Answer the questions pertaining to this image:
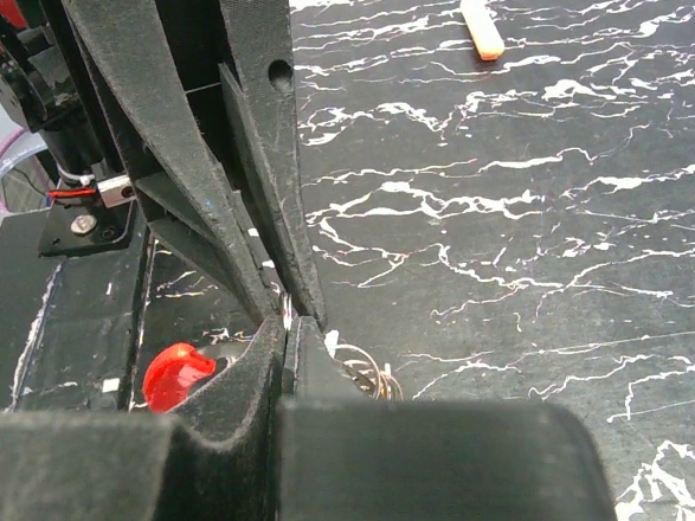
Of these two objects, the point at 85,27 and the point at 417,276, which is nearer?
the point at 85,27

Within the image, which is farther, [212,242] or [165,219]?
[165,219]

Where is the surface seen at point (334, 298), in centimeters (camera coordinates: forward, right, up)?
(33.0, -0.9, -2.5)

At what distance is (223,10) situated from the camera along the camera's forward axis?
140 millimetres

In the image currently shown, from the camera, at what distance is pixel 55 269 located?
36.1 centimetres

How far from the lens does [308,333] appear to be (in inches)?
4.84

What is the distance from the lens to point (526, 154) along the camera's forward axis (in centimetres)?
40.9

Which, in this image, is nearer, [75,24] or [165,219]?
[75,24]

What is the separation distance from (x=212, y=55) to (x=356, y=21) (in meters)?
0.476

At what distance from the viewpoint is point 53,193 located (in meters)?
0.407

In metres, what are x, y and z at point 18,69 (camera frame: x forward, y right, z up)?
(0.321, -0.215, 0.125)

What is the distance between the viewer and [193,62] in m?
0.156

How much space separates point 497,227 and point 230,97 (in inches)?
9.79

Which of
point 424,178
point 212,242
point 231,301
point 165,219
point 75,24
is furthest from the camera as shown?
point 424,178

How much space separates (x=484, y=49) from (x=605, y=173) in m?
0.186

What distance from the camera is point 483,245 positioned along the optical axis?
351 millimetres

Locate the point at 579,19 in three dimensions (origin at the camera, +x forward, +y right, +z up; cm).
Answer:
(54.3, 23.8, 24.8)

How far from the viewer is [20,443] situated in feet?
0.101

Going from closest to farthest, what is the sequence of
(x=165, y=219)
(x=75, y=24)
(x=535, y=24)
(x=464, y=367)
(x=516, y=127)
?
(x=75, y=24) → (x=165, y=219) → (x=464, y=367) → (x=516, y=127) → (x=535, y=24)

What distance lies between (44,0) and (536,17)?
532mm

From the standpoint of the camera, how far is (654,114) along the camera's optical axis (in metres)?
0.431

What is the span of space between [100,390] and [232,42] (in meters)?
0.239

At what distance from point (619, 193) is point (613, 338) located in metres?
0.126
